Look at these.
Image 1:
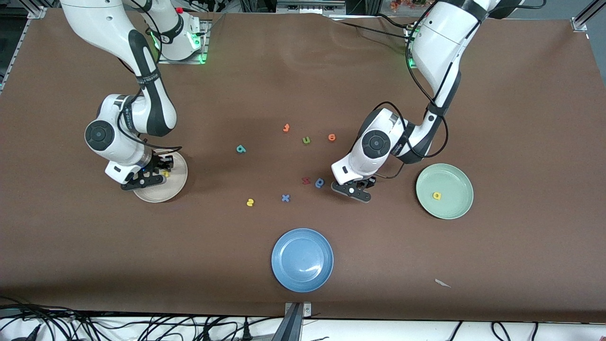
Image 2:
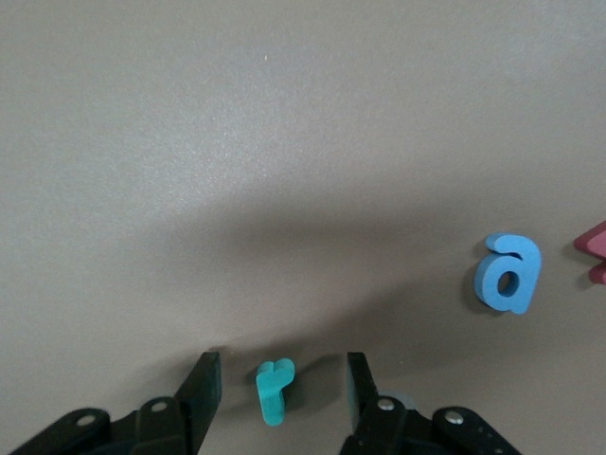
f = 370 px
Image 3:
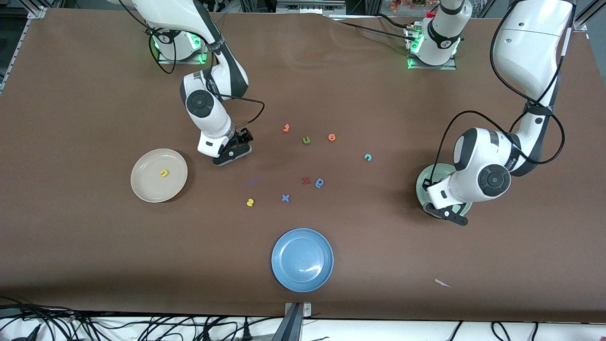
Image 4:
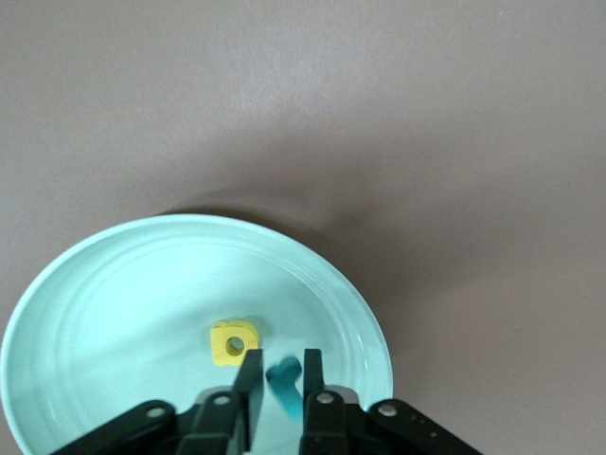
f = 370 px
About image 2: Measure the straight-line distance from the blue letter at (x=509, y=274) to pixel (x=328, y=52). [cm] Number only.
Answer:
12.7
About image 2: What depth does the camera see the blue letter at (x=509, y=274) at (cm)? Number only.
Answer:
16.7
